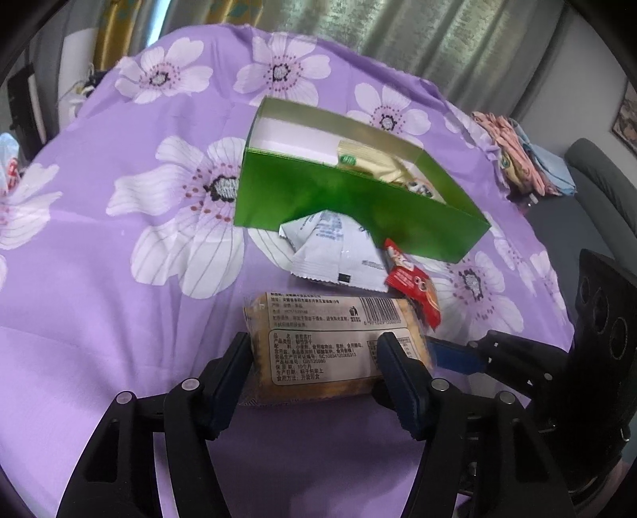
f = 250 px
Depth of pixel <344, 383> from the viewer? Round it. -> 11 cm
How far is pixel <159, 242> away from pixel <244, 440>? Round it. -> 14 cm
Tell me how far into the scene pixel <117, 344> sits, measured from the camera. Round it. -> 10 cm
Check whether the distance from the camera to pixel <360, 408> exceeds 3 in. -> yes
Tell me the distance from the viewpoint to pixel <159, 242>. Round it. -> 15 cm
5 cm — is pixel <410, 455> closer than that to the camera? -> no
